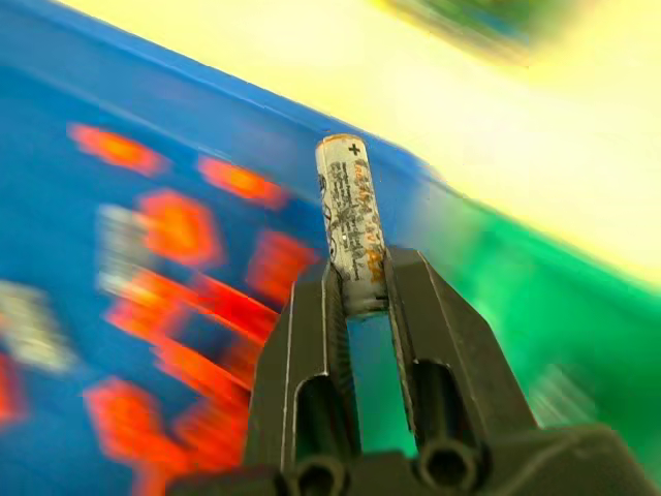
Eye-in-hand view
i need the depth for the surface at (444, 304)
7.2 centimeters

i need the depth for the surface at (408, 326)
6.8 centimeters

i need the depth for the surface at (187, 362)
17.9 centimeters

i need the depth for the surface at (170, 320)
18.4 centimeters

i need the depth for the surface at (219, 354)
18.1 centimeters

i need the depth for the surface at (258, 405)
6.1 centimeters

